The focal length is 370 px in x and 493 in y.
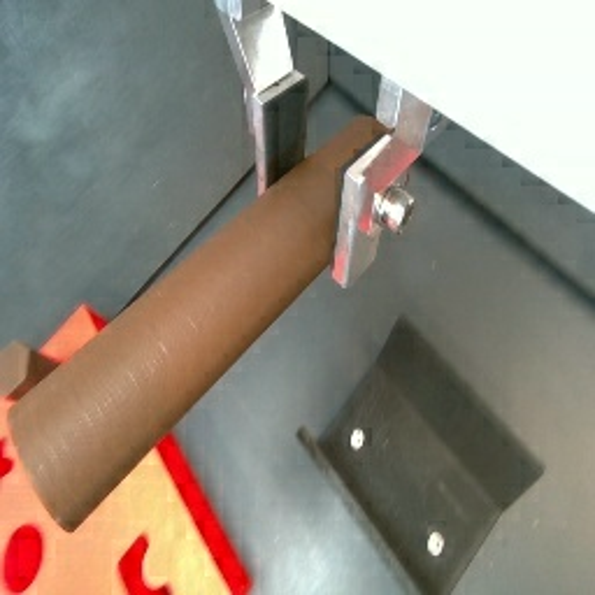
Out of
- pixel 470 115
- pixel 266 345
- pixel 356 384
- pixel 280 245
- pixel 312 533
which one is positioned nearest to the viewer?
pixel 470 115

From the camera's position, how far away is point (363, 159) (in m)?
0.112

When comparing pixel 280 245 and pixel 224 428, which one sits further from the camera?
pixel 224 428

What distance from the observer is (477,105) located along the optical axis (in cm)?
6.8

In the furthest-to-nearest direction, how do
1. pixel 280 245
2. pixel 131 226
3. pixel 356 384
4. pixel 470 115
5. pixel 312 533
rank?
pixel 131 226
pixel 356 384
pixel 312 533
pixel 280 245
pixel 470 115

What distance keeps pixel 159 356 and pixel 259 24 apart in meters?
0.088

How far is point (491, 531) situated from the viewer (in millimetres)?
259

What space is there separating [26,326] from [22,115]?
0.144 metres

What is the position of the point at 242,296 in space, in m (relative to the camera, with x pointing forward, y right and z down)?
(0.119, -0.016, -0.001)

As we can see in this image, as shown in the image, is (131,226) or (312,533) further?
(131,226)

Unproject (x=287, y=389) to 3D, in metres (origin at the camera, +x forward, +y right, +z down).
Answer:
(0.320, -0.003, 0.059)

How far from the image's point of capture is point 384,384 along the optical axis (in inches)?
11.75

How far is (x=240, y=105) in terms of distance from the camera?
0.378 metres

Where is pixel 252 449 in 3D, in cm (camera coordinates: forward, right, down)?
(31.0, -3.3, 9.6)

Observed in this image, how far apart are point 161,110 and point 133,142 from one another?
3.6 cm

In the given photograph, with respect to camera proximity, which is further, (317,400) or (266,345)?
(266,345)

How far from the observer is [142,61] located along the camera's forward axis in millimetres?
339

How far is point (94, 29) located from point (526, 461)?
429mm

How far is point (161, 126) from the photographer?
1.163ft

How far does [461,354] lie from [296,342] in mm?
140

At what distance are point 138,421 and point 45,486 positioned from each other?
2.4cm

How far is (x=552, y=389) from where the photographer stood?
0.279m

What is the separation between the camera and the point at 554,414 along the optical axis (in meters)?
0.274
